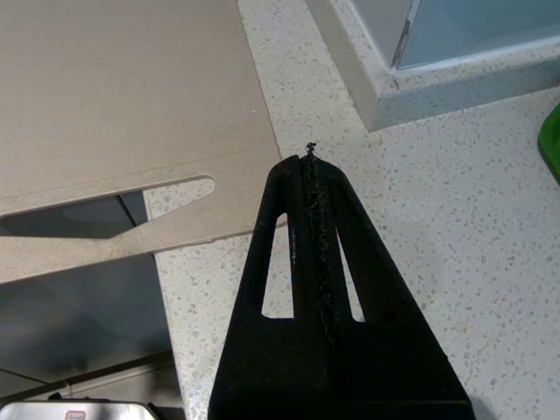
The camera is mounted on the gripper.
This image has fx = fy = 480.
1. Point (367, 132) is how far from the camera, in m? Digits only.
0.343
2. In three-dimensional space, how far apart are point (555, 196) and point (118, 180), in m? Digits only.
0.289
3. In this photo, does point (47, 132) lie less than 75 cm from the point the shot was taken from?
yes
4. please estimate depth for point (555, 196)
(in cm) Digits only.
32.0
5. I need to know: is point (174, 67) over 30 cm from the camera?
yes
